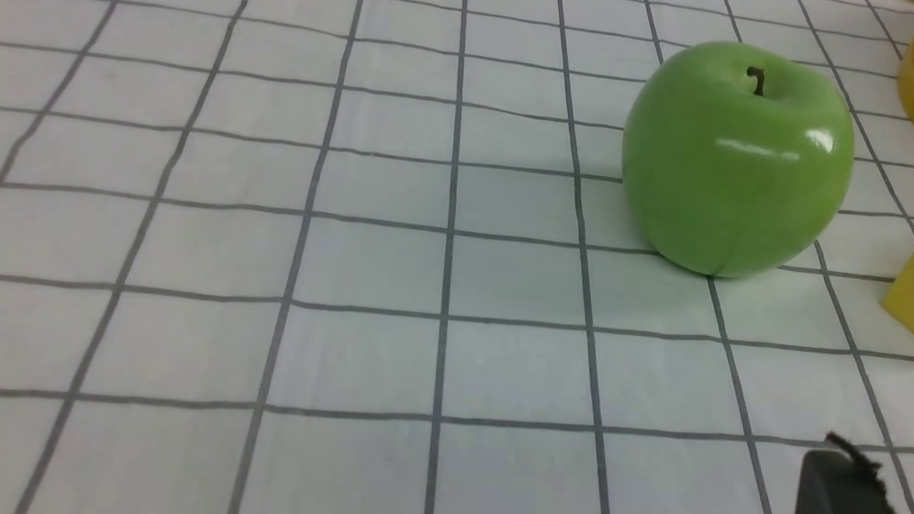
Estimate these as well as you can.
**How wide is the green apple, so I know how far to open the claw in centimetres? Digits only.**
8

